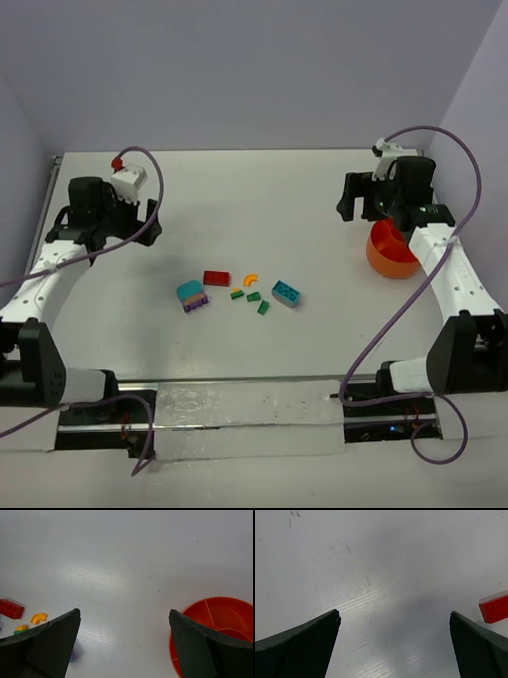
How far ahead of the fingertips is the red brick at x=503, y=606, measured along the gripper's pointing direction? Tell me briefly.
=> About 8.6 centimeters along the axis.
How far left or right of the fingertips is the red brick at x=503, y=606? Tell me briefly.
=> From here, 16.0 centimeters right.
